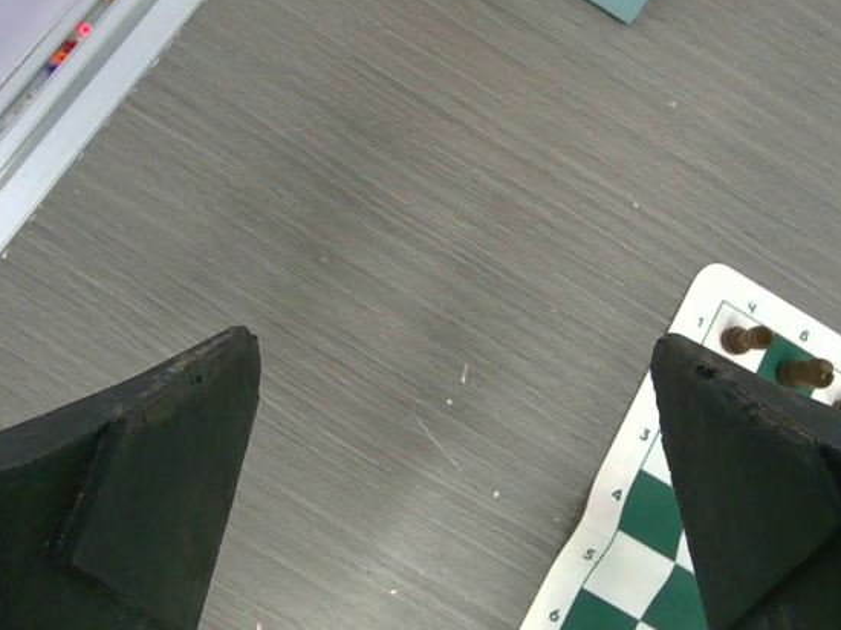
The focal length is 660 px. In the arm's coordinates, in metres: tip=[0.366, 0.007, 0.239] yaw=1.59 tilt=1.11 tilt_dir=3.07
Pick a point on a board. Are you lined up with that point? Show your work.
Board: at (620, 580)
Spot straight below the gripper: (393, 390)
Error right in the image ≈ 0.125 m
Error up in the image ≈ -0.102 m
Image right, in the arm's axes = (cos(yaw), sin(yaw)) = (cos(1.59), sin(1.59)) = (-0.019, 1.000)
Image up, in the arm's axes = (-sin(yaw), cos(yaw)) = (-1.000, -0.019)
Move = error right · image right + error up · image up = 0.125 · (-0.019, 1.000) + (-0.102) · (-1.000, -0.019) = (0.100, 0.127) m
New position = tip + move = (0.366, 0.007) + (0.100, 0.127) = (0.466, 0.134) m
Distance to move = √(0.100² + 0.127²) = 0.162 m
Lined up (within 0.02 m)? 0.162 ≥ 0.02, so no
